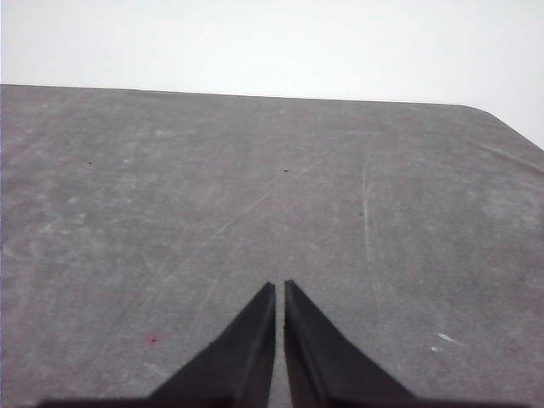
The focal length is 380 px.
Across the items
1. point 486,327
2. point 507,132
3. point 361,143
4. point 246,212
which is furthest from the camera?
point 507,132

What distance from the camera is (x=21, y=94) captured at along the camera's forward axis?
0.636 meters

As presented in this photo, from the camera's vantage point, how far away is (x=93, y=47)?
655 millimetres

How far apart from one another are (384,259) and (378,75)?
45.3 cm

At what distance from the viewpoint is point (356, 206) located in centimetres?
39.9

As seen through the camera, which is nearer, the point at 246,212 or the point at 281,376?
the point at 281,376

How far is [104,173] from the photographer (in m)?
0.428

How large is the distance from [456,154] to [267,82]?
13.42 inches

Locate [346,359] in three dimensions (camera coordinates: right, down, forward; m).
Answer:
(0.014, 0.032, 0.078)

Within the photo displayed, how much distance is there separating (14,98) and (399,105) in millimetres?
652

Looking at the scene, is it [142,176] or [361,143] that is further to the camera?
[361,143]

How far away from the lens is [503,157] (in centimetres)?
52.8

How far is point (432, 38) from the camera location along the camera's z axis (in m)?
0.647

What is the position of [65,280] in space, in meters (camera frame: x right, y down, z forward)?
(-0.158, 0.058, 0.286)

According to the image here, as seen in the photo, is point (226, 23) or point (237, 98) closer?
point (226, 23)

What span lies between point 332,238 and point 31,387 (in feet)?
0.795

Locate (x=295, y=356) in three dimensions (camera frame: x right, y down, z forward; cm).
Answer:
(0.4, 3.7, 9.3)

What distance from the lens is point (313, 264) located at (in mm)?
318

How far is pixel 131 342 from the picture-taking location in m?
0.245

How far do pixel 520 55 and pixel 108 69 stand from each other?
712 millimetres

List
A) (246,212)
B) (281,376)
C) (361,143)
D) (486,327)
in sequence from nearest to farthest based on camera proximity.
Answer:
(281,376), (486,327), (246,212), (361,143)

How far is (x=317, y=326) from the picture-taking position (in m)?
0.093

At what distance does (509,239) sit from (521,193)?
0.109 meters
